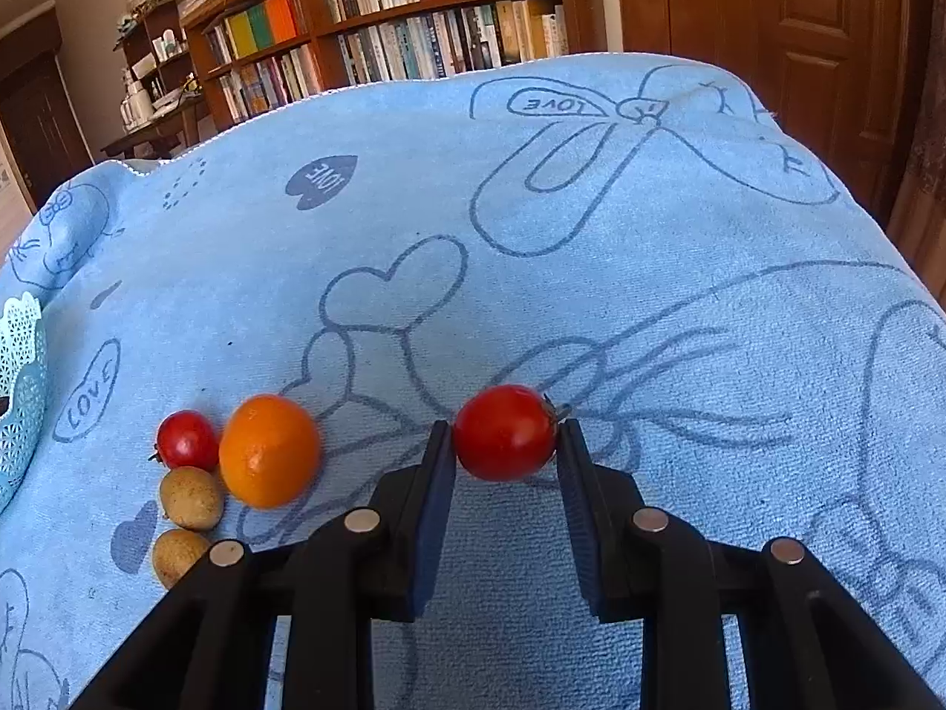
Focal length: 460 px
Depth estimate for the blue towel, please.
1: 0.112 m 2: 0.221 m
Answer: 2
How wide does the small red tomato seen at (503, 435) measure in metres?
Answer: 0.025 m
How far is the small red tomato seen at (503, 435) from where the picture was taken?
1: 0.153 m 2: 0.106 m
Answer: 2
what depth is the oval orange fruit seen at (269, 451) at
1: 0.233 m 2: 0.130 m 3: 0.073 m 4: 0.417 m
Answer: 2
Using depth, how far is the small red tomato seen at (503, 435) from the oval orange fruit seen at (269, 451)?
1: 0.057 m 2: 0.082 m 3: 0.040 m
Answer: 2
